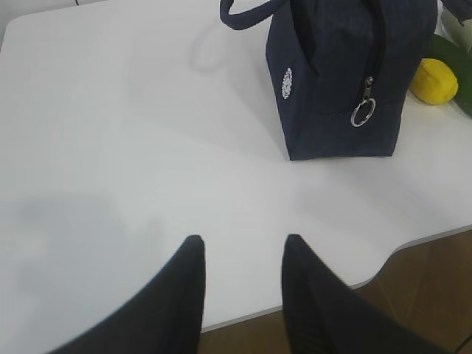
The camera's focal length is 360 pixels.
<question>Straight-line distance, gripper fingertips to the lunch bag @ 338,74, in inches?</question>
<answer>Something like 9.7 inches.</answer>
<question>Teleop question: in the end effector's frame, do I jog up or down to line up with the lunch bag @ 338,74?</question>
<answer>It's up.</answer>
